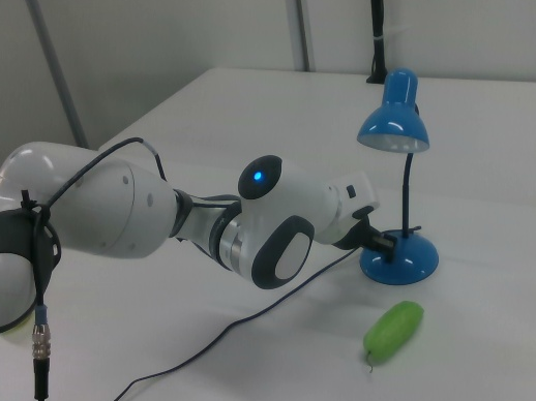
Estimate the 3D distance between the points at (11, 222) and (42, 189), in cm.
5.6
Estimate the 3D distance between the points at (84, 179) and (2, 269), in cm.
13.2
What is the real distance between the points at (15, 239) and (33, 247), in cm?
1.9
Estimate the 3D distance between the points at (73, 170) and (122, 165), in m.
0.063
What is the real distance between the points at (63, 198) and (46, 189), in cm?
1.8
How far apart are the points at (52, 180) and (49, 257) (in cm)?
7.8
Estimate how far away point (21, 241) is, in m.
0.543
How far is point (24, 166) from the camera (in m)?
0.602
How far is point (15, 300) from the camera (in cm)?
53.6
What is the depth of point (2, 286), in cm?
52.4
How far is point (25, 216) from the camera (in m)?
0.569
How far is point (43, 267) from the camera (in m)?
0.563
